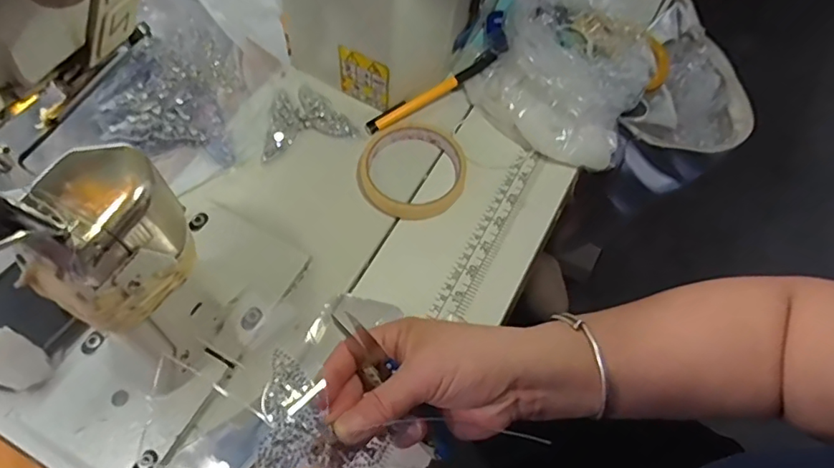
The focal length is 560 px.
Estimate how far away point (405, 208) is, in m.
0.470
